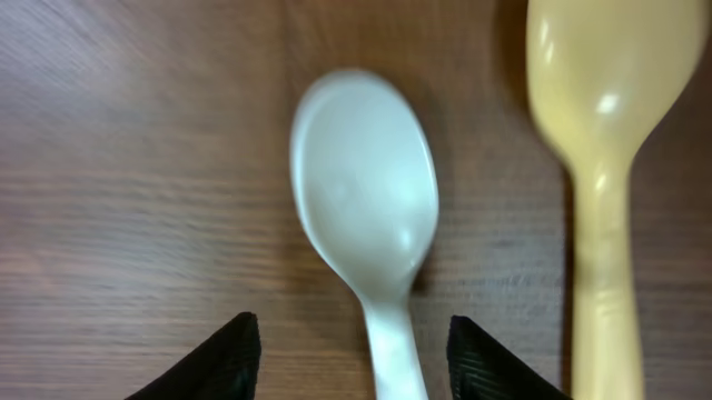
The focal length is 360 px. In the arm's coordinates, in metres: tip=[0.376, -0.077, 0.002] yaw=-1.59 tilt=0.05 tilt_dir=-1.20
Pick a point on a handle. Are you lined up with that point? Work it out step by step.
Handle: pixel (392, 340)
Going straight down, the gripper lands at: (350, 296)
Offset right in the picture ≈ 0.011 m
Offset up in the picture ≈ -0.009 m
Picture right, in the arm's axes = (cos(yaw), sin(yaw)) = (cos(-1.59), sin(-1.59)) = (-0.019, -1.000)
Picture up, in the arm's axes = (-sin(yaw), cos(yaw)) = (1.000, -0.019)
Move = offset right · picture right + offset up · picture up = 0.011 · (-0.019, -1.000) + (-0.009) · (1.000, -0.019) = (-0.009, -0.011) m
Goal = tip + move = (0.376, -0.077) + (-0.009, -0.011) = (0.367, -0.088) m
Length of the move = √((-0.009)² + (-0.011)²) = 0.014 m
Lined up (within 0.02 m)? 0.014 < 0.02, so yes
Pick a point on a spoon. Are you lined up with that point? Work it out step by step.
Spoon: pixel (364, 187)
Going straight down, the gripper lands at: (350, 296)
Offset right in the picture ≈ 0.003 m
Offset up in the picture ≈ 0.039 m
Picture right, in the arm's axes = (cos(yaw), sin(yaw)) = (cos(-1.59), sin(-1.59)) = (-0.019, -1.000)
Picture up, in the arm's axes = (-sin(yaw), cos(yaw)) = (1.000, -0.019)
Move = offset right · picture right + offset up · picture up = 0.003 · (-0.019, -1.000) + 0.039 · (1.000, -0.019) = (0.039, -0.004) m
Goal = tip + move = (0.376, -0.077) + (0.039, -0.004) = (0.415, -0.081) m
Length of the move = √(0.039² + (-0.004)²) = 0.039 m
Lined up (within 0.02 m)? 0.039 ≥ 0.02, so no
